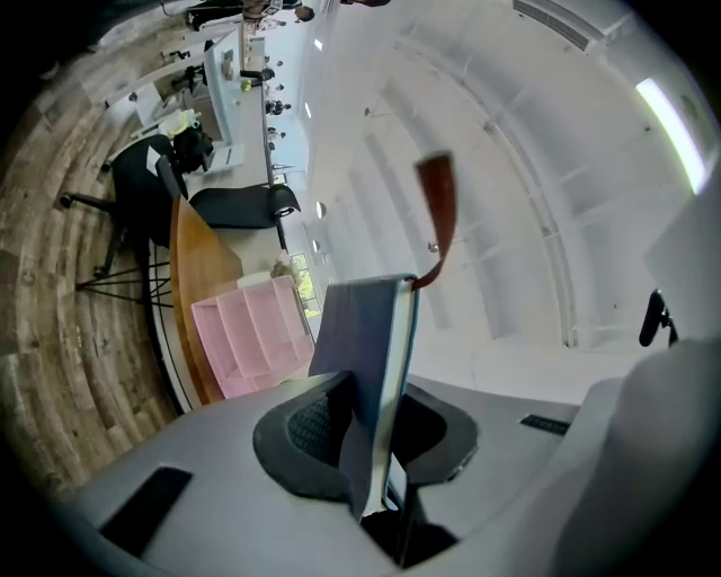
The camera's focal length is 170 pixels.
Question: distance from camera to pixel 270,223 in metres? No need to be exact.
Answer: That's 0.8 meters.

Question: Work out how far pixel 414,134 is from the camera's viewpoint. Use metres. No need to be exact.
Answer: Pixel 414,134 sits about 2.4 meters away.

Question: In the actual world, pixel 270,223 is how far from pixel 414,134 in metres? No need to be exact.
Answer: About 3.3 meters, straight-line.

